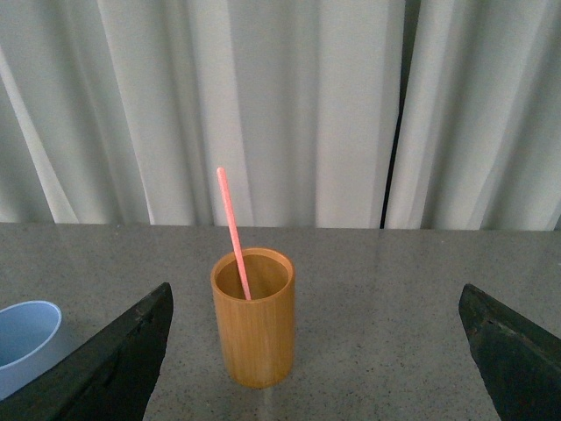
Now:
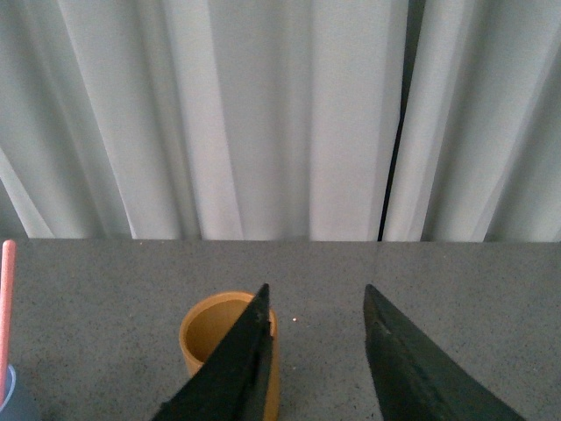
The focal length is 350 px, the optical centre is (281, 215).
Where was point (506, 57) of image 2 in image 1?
[494, 55]
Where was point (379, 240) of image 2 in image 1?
[381, 227]
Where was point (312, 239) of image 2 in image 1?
[318, 224]
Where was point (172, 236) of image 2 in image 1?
[187, 222]
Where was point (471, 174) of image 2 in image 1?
[466, 164]
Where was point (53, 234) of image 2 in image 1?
[77, 219]
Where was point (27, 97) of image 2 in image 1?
[64, 91]
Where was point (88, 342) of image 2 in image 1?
[112, 308]
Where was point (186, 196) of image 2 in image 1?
[201, 185]
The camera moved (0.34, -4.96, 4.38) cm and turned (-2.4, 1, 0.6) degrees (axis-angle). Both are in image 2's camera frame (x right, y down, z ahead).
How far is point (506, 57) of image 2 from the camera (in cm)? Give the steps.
Match in image 1: (494, 55)
Lens distortion: small
Corrected for the turn = (494, 55) rotated by (2.4, -1, -0.6) degrees = (488, 36)
Shift in y = 36 - 57 = -21 px
Pixels from centre = 36 - 215 = -179 px
Depth = (focal length * move down - pixels from centre * move ahead) / shift = (350 * (-4.96) - (-179) * 4.38) / (-21) = (-1736 - (-784.02)) / (-21) = -951.98 / (-21) = 45.3 cm
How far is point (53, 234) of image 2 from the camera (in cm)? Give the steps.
Match in image 1: (77, 219)
Lens distortion: small
Corrected for the turn = (77, 219) rotated by (2.4, -1, -0.6) degrees = (69, 206)
Shift in y = 206 - 234 = -28 px
Pixels from centre = 206 - 215 = -9 px
Depth = (focal length * move down - pixels from centre * move ahead) / shift = (350 * (-4.96) - (-9) * 4.38) / (-28) = (-1736 - (-39.42)) / (-28) = -1696.58 / (-28) = 60.6 cm
